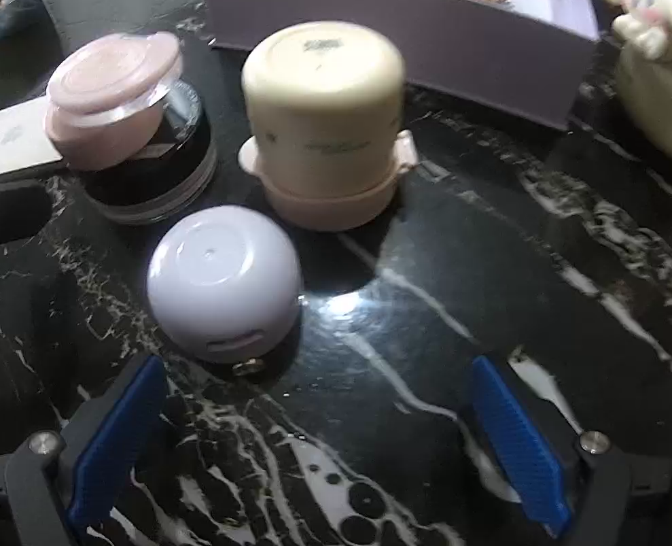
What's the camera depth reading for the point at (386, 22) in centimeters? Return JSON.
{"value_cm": 18.4}

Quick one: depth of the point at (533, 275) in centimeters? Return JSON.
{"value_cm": 15.6}

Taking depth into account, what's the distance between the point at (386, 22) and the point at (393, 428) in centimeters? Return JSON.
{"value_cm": 18.5}

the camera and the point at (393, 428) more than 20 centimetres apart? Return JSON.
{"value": false}

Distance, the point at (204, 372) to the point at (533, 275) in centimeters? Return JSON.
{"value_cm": 13.1}

